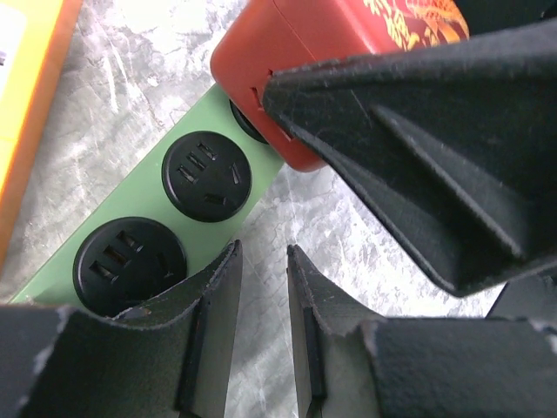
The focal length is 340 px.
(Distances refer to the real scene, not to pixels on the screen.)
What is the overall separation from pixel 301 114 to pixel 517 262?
6.3cm

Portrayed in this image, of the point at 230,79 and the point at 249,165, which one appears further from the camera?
the point at 249,165

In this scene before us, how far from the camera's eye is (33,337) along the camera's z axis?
32 mm

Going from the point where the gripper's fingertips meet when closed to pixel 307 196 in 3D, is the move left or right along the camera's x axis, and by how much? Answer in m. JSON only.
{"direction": "right", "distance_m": 0.023}

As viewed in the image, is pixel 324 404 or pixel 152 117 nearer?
pixel 324 404

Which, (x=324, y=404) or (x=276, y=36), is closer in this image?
(x=324, y=404)

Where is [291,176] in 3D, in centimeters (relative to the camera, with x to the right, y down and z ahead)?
(0.8, -1.9, 19.1)

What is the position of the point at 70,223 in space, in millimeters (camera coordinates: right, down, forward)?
(-83, 5, 136)

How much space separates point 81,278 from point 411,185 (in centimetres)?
10.4

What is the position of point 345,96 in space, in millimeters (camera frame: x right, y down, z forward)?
(17, -28, 84)

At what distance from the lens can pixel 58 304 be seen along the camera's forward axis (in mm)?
107

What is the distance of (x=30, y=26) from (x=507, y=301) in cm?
35.4

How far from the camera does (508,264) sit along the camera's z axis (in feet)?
0.246

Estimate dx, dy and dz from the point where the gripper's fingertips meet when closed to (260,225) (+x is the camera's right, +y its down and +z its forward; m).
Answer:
(-0.003, -0.010, 0.029)

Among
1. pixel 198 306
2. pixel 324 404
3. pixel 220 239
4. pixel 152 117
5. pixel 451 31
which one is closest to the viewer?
pixel 324 404

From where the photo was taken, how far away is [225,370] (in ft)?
0.370

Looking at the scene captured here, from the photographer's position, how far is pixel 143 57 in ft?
0.518

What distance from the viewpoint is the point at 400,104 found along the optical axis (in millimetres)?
78

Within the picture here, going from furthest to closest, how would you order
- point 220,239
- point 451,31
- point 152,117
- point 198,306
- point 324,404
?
point 152,117 > point 220,239 > point 451,31 > point 198,306 > point 324,404

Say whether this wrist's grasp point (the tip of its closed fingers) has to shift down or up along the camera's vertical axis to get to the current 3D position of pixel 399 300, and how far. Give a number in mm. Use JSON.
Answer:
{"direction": "down", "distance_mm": 41}

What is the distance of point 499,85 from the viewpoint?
0.206 feet

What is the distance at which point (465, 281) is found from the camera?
8.6cm

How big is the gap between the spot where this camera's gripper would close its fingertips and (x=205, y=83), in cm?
9.1

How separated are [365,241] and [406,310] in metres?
0.057

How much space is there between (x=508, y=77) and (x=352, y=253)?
0.156 m

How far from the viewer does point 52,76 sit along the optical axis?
0.128 metres

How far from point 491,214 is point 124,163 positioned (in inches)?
5.43
